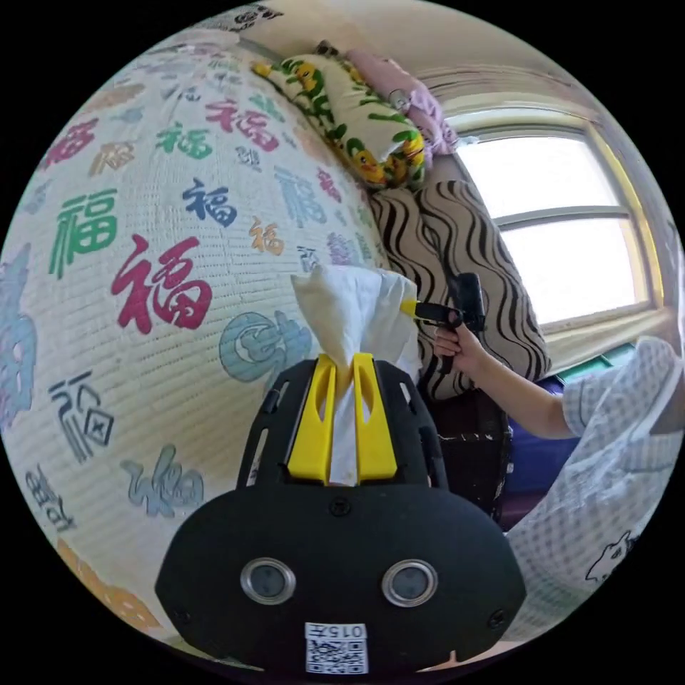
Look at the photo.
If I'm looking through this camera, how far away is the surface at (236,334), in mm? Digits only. 214
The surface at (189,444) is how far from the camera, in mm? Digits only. 146
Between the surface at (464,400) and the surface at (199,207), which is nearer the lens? surface at (199,207)
